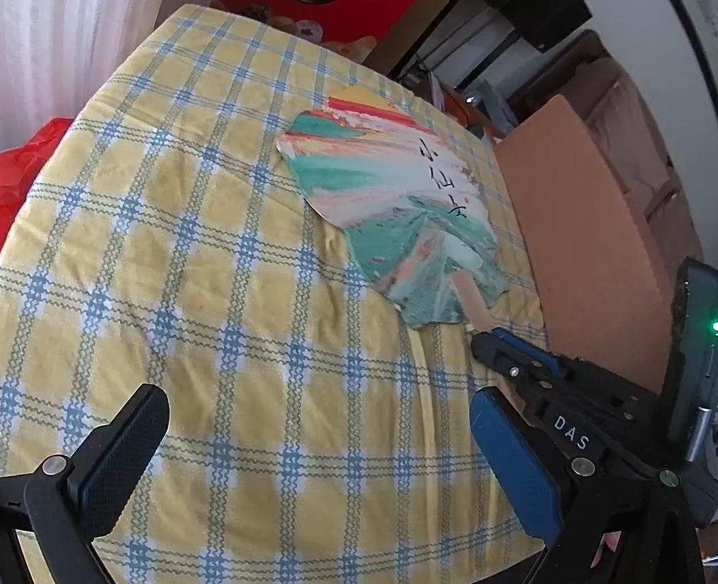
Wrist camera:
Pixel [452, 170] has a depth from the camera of 293 mm.
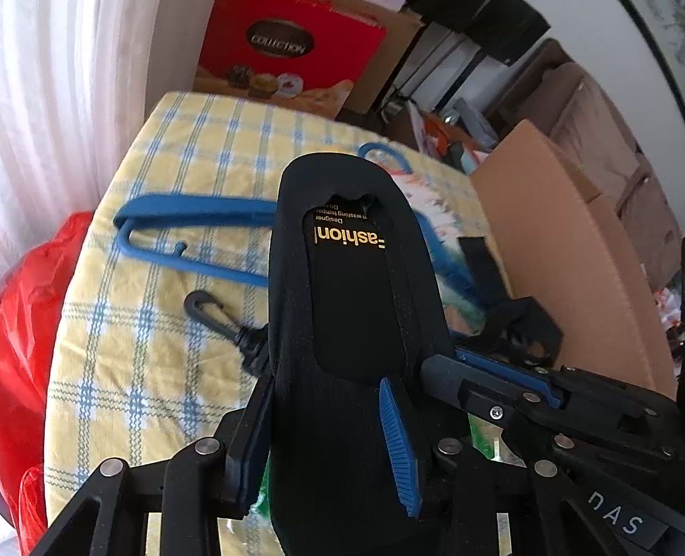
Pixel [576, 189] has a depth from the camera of 249 mm.
